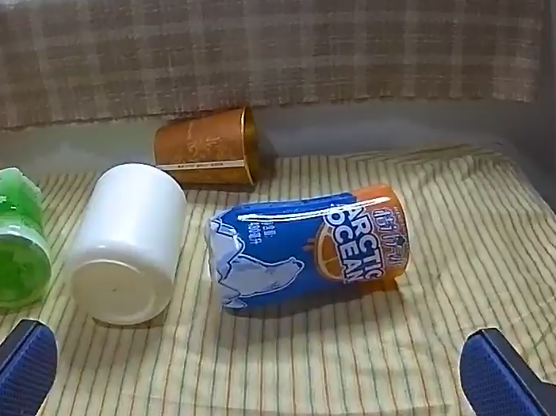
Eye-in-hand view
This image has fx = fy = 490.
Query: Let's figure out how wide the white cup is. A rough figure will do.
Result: approx. 0.07 metres
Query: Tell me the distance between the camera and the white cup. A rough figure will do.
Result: approx. 0.27 metres
